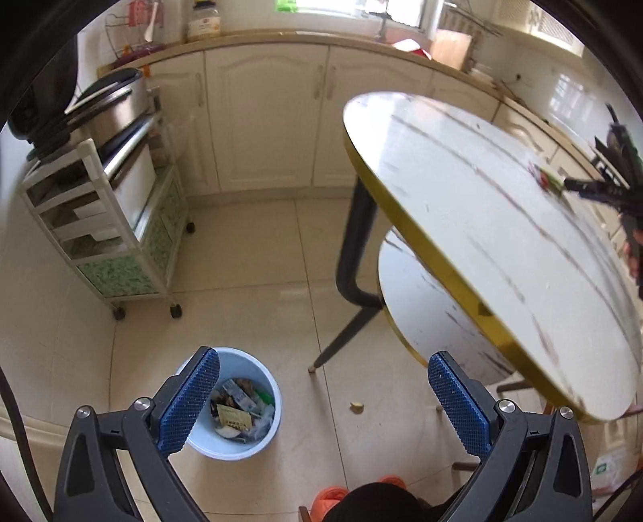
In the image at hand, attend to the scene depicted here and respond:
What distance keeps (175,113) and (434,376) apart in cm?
102.5

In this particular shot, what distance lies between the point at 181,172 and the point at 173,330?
0.64 metres

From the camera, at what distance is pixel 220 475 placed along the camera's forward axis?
0.57 m

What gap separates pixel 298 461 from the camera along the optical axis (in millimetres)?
638

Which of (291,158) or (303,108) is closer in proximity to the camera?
(303,108)

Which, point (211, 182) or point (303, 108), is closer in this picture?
point (303, 108)

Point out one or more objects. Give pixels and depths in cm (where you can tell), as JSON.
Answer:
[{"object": "packets", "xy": [549, 181]}, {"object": "table", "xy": [462, 208]}, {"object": "light blue bin", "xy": [236, 406], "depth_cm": 62.7}, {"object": "small scrap", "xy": [356, 407], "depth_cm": 75.2}, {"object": "white rolling cart", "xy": [117, 225], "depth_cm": 48.9}]

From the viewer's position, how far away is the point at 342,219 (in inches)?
45.07

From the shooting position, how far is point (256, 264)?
3.187 feet

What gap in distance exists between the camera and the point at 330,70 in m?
0.66

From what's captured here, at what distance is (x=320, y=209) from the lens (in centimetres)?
116.3

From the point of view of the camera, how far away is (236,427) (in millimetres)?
579

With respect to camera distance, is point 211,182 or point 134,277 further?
point 211,182

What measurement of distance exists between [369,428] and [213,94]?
1229 mm

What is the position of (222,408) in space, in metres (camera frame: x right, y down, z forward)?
(-0.276, 0.338, 0.594)

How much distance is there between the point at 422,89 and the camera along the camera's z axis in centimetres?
73.3

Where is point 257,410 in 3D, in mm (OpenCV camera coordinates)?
(-186, 353, 627)

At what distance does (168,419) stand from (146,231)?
73.5 centimetres
